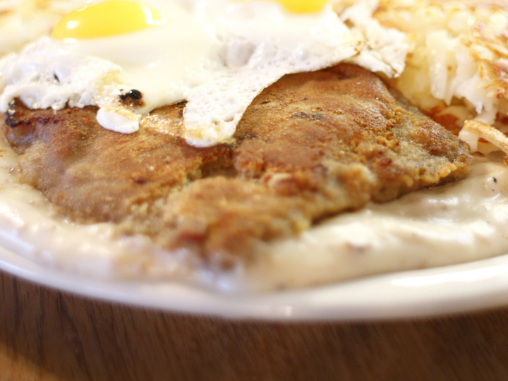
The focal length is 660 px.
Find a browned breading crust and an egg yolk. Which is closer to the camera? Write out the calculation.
Browned breading crust: pixel (243, 177), depth ≈ 21.2 cm
Egg yolk: pixel (107, 20), depth ≈ 26.8 cm
Comparison: 21.2 < 26.8
Closer: browned breading crust
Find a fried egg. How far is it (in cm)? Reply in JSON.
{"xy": [199, 41], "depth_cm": 27.0}
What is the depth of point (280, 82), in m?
0.258
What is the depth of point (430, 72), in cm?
27.1
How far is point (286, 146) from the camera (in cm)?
21.8
